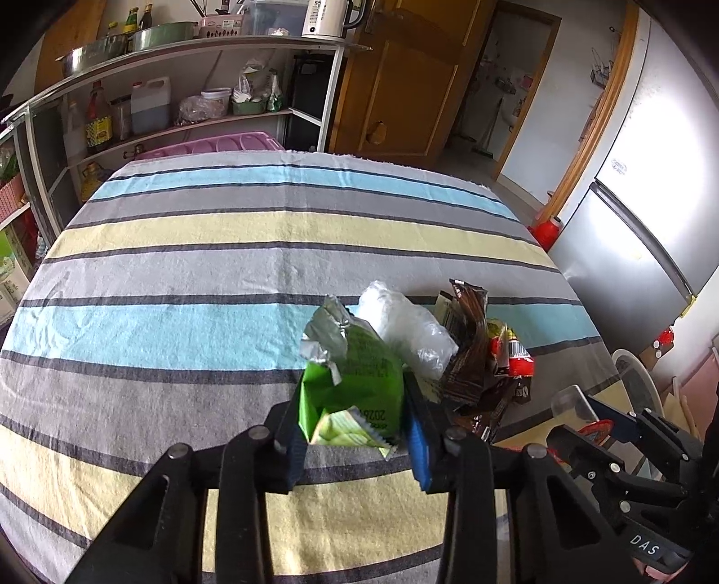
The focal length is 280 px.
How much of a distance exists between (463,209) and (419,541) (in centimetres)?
33.5

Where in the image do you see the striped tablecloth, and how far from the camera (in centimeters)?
[180, 279], 15.7 centimeters

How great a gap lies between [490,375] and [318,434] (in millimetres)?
107

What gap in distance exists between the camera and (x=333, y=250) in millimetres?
204

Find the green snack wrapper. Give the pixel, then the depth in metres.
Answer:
[355,387], 0.090 metres

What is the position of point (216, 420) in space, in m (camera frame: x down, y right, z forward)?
(0.053, -0.066, 0.112)

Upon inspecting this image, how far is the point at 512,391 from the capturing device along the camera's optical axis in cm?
13.6

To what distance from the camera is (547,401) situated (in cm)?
15.6

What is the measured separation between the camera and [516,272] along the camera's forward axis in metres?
0.247

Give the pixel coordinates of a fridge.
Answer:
(652,216)

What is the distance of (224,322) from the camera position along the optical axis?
146mm

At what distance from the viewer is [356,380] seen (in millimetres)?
91

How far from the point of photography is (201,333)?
0.452ft

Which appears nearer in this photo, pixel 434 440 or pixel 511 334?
pixel 434 440

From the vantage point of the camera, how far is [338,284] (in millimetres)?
184

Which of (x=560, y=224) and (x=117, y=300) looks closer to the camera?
(x=117, y=300)

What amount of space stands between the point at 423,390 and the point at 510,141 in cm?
273.2

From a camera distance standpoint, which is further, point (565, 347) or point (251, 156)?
point (251, 156)

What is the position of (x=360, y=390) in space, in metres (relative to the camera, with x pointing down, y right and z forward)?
(0.027, 0.002, 0.090)

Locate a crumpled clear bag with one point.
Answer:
(409, 328)

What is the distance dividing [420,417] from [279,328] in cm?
9.6
